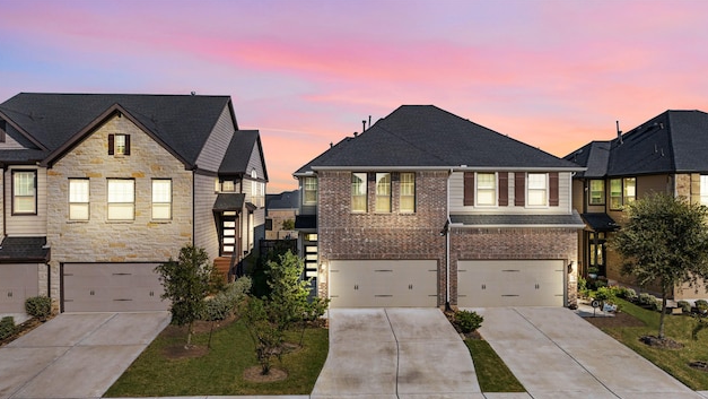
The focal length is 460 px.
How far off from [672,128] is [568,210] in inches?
383

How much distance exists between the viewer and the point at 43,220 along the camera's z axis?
2186 cm

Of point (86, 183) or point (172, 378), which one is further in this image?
point (86, 183)

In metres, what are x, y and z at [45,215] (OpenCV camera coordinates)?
(-14.78, 0.76, 21.84)

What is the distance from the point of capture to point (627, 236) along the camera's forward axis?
18.9 metres

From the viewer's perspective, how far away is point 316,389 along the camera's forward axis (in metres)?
13.6

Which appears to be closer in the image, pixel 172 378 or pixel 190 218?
pixel 172 378

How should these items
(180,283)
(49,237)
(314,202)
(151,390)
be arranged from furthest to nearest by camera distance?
1. (314,202)
2. (49,237)
3. (180,283)
4. (151,390)

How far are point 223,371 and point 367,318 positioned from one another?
713 centimetres

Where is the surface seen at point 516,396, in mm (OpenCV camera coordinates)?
(4749, 5737, 13302)

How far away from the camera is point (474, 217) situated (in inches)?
876

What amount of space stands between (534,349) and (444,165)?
8.88 metres

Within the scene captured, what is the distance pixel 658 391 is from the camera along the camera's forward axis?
13737 mm

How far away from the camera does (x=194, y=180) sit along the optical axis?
22227 millimetres

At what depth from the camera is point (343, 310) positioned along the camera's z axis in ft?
70.0

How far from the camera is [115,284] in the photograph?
21342 mm

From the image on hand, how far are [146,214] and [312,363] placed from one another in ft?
37.8

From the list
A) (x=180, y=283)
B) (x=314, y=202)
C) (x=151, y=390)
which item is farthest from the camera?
(x=314, y=202)

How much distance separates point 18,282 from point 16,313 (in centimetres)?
143

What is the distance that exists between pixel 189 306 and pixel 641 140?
27.5 meters

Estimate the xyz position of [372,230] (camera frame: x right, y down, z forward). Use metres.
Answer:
(0.86, 1.45, 21.58)

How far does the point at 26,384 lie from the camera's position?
1400 centimetres
